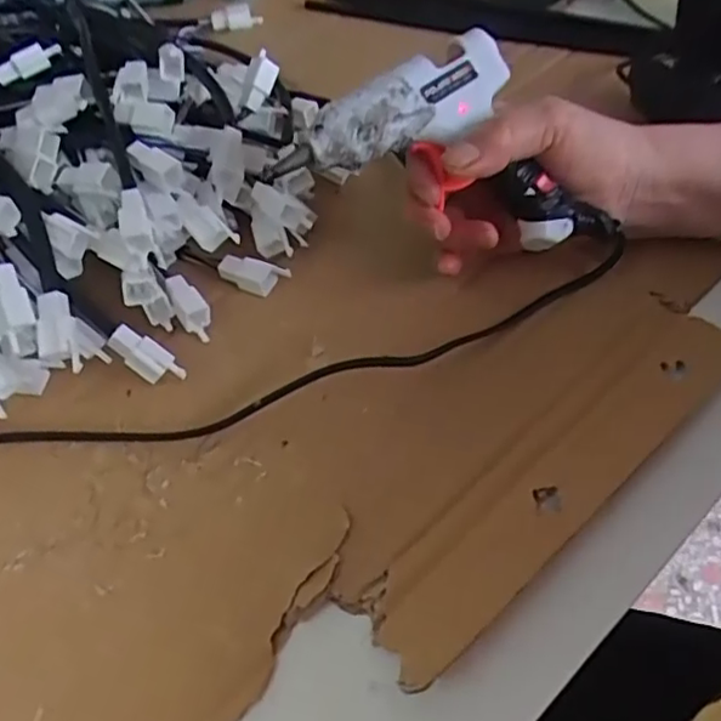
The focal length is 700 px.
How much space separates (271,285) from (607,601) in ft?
0.740

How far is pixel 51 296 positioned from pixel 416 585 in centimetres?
21.2

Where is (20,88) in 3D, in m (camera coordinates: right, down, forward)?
(-0.199, -0.159, 0.408)

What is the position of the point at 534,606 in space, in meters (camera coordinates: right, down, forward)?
(0.067, 0.094, 0.268)

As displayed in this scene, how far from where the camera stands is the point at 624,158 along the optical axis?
1.081 ft

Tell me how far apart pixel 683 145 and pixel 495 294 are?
4.54 inches

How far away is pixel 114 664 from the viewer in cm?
26.8

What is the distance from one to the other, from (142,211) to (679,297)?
0.273m

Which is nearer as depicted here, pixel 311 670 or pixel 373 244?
pixel 311 670

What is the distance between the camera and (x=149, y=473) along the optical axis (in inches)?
12.59

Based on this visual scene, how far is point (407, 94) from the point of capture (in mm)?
313

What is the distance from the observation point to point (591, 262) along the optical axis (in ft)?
1.190

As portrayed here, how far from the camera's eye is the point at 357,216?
0.383m

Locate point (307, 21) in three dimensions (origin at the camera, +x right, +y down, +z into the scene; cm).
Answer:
(-4.6, -29.4, 60.6)

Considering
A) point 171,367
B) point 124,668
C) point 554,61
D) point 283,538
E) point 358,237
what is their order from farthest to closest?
point 554,61 > point 358,237 > point 171,367 > point 283,538 > point 124,668

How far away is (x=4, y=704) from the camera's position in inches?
10.49

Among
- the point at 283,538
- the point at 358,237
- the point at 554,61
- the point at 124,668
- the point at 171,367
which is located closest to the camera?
the point at 124,668

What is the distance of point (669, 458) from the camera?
300 mm

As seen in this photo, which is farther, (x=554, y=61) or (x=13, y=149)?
(x=554, y=61)

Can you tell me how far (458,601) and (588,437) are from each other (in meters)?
0.096

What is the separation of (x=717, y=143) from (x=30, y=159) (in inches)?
13.80

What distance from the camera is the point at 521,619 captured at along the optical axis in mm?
266

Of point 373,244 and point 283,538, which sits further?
point 373,244
